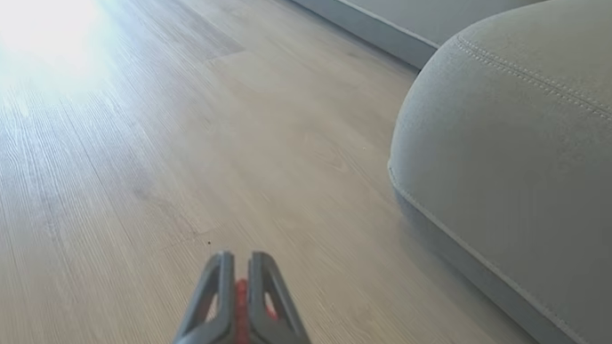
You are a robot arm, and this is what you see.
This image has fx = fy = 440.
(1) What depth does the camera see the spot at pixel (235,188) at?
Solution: Somewhere near 82.4cm.
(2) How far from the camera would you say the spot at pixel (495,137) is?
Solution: 51.4cm, roughly.
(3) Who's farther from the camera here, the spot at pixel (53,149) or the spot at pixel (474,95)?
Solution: The spot at pixel (53,149), by depth.
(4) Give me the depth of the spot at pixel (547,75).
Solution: Its depth is about 48.0cm.
